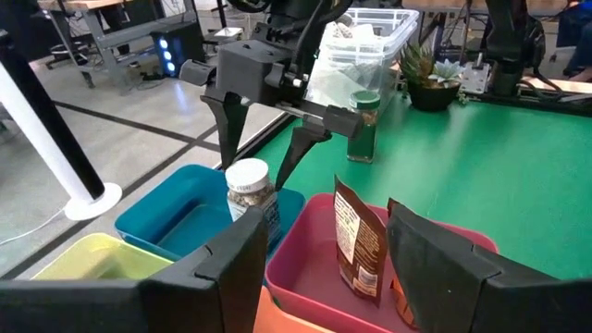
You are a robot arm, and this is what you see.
Operator: Project the fingertip-to-dark green jar at 364,98 vector onto the approach axis: how long is it? No need to be exact.
Robot: 347mm
Operator: Determine whether the reddish-brown packet at 363,249 is within 80mm of the end-effector fingertips.
Robot: no
Operator: teleop check: sideways distance from claw to the dark green jar at 364,98? No need to be exact.
Robot: right: 84mm
Operator: From the wrist camera view, is the white-capped jar at 252,189 on the gripper's left side?
Robot: yes
Operator: How far must the jaws travel forward to reach the level of the white-capped jar at 252,189? No need to be exact.
Robot: 178mm
